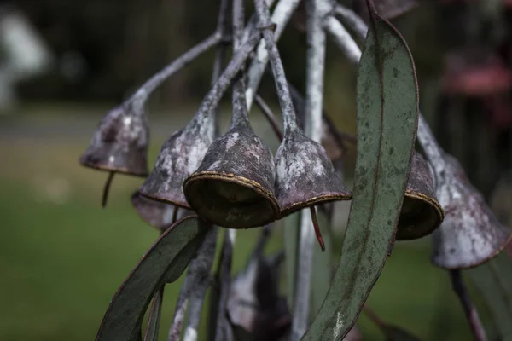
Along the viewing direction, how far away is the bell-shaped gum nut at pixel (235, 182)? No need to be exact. Its depth is about 25 centimeters.
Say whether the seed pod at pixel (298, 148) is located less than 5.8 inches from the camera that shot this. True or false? false
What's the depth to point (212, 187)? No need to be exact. Depth: 26 centimeters.
